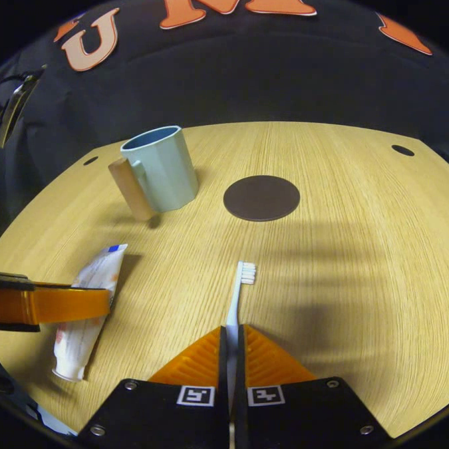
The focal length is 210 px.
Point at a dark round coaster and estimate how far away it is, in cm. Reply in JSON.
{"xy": [263, 197], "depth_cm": 23.2}
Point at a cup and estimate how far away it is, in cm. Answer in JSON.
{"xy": [154, 174], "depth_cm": 19.9}
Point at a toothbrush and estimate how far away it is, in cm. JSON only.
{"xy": [245, 271], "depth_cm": 17.1}
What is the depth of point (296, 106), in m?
0.39
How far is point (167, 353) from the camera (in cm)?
13.2
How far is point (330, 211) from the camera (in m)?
0.21
